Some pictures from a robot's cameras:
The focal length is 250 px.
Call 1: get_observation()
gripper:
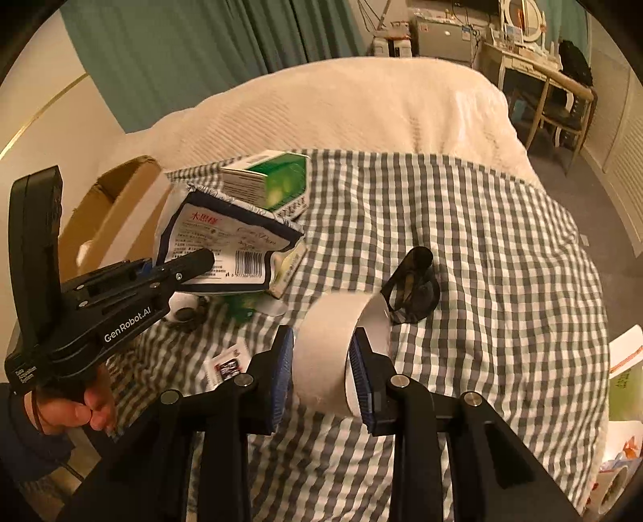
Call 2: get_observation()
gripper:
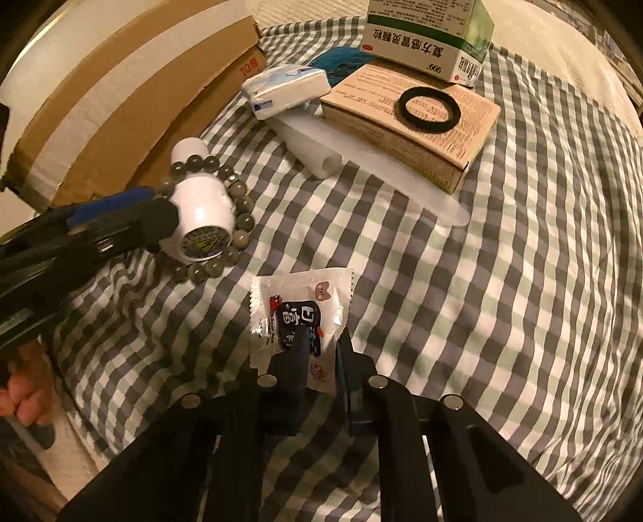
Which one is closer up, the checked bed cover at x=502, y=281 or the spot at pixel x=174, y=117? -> Pretty sure it's the checked bed cover at x=502, y=281.
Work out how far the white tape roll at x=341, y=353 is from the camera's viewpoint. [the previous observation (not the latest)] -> Roughly 4.4 in.
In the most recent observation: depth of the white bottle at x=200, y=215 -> That's 4.5 in.
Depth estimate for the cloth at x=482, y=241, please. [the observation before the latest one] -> About 9.6 in from the camera.
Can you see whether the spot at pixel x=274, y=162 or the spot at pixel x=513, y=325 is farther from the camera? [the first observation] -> The spot at pixel x=274, y=162 is the more distant one.
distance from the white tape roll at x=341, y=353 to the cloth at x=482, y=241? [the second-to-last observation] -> The distance is about 9.1 in.
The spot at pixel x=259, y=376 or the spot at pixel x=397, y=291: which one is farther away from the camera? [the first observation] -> Looks like the spot at pixel x=397, y=291.
